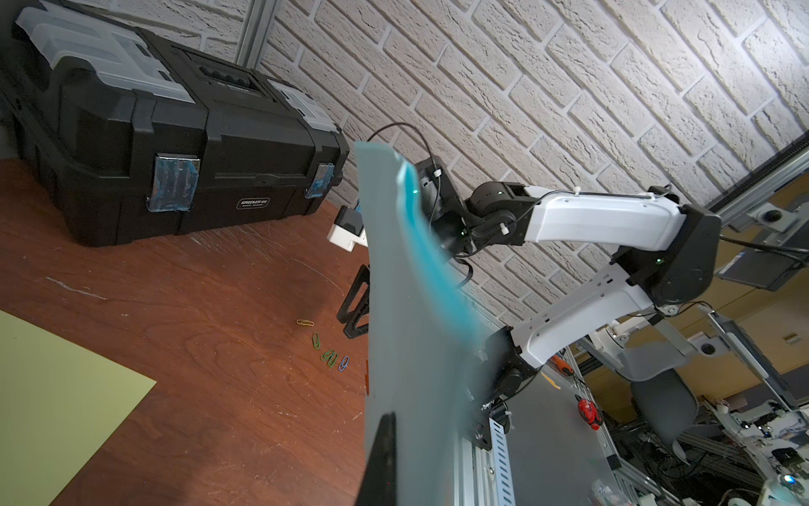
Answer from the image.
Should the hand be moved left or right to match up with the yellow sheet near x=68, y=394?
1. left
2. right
1.
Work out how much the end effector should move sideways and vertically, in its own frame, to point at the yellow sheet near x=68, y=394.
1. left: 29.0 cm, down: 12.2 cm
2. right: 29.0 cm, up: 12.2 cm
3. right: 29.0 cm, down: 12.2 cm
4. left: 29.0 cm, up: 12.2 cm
1.
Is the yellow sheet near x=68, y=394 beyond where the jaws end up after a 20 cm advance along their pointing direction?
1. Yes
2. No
2.
